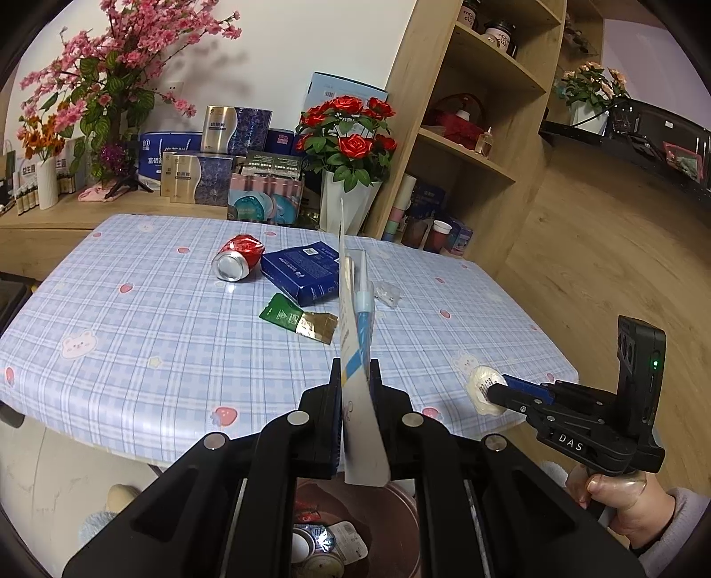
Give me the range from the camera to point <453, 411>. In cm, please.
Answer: That's 34.6 cm.
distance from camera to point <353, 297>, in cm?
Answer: Point <353, 297> sits about 14.1 cm away.
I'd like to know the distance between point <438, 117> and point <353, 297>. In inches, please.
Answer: Roughly 38.6 in in a straight line.
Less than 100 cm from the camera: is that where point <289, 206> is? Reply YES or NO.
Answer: YES
